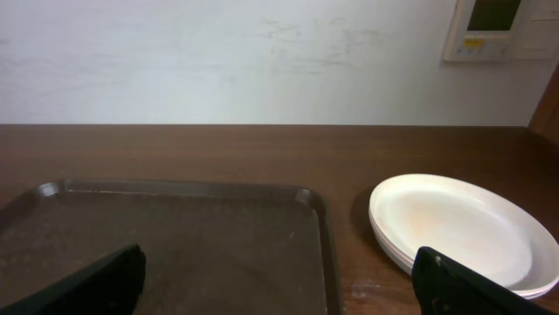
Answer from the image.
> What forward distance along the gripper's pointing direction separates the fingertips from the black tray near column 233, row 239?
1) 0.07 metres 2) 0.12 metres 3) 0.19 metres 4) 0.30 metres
3
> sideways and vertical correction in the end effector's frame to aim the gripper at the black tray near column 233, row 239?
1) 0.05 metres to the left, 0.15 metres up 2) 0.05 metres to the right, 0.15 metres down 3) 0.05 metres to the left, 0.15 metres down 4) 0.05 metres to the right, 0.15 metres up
3
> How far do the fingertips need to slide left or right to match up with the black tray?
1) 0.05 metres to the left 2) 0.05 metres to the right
1
